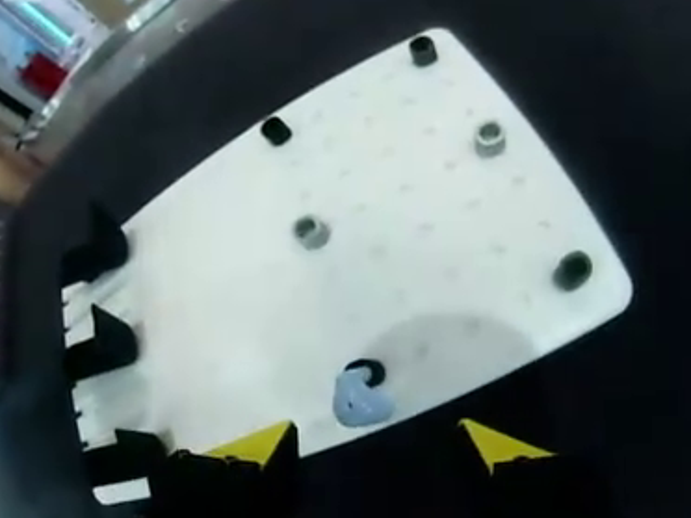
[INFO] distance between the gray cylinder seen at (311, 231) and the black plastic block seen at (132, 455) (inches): 5
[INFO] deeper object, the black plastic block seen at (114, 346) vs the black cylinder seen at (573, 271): black plastic block
